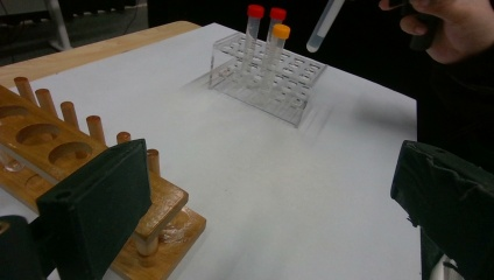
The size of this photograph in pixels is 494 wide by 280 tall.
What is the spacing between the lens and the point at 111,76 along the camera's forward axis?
1.245 feet

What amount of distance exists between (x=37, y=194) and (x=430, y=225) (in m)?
0.26

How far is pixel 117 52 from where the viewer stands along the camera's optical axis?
478 millimetres

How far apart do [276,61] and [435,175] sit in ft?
0.99

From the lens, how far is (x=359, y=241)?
0.24 m

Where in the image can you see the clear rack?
(268, 82)

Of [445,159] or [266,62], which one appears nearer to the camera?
[445,159]

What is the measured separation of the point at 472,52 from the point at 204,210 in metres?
0.36

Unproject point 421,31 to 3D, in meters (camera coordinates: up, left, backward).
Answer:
(0.135, -0.216, -0.309)

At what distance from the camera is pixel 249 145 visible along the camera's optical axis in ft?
1.05

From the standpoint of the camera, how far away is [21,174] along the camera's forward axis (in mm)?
214

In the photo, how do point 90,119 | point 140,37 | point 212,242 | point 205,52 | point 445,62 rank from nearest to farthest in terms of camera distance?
point 90,119 → point 212,242 → point 445,62 → point 205,52 → point 140,37

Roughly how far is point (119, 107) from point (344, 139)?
313 mm

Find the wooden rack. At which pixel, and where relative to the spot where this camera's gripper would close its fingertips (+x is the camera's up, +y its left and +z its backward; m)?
(42, 153), offset (0.000, 0.132, -0.037)

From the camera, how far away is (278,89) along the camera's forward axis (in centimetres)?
35.4

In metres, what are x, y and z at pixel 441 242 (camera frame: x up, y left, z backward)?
(-0.028, -0.053, -0.069)

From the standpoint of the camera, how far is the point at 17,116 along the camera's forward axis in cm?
17.1

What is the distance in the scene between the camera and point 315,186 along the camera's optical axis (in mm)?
288

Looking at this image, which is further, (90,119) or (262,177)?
(262,177)
